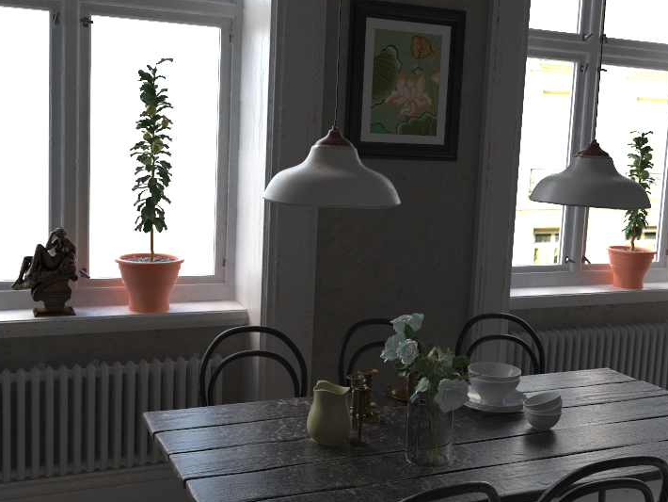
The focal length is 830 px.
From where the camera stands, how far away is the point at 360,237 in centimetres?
338

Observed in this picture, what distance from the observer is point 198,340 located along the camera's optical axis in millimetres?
3404

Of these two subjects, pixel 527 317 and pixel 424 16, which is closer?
pixel 424 16

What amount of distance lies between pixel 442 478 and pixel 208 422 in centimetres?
77

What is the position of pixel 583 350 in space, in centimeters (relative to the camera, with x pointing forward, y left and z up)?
(408, -123, -49)

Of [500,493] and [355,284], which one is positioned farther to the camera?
[355,284]

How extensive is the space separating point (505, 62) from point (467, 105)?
25cm

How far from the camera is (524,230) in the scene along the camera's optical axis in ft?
27.9

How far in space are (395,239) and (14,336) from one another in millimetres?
1513

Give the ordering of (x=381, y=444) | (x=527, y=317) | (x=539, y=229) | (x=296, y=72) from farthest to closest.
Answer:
(x=539, y=229) > (x=527, y=317) > (x=296, y=72) > (x=381, y=444)

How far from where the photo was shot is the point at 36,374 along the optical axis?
121 inches

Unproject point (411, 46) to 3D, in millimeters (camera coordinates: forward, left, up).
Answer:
(3333, -313, 823)

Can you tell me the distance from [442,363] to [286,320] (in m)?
0.99

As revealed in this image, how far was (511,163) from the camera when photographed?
3.58 m

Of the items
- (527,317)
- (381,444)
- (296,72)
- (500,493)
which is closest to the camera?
(500,493)

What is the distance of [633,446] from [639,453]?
0.05 m

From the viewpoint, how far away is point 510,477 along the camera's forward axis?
89.9 inches

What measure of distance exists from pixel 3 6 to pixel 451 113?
1.78 m

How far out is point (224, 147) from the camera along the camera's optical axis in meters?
3.51

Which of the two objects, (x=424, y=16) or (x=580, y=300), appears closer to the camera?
(x=424, y=16)

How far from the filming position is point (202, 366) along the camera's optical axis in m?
2.98

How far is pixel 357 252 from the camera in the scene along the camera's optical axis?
3386 mm

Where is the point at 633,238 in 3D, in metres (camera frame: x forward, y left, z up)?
(4.30, -1.56, 0.06)
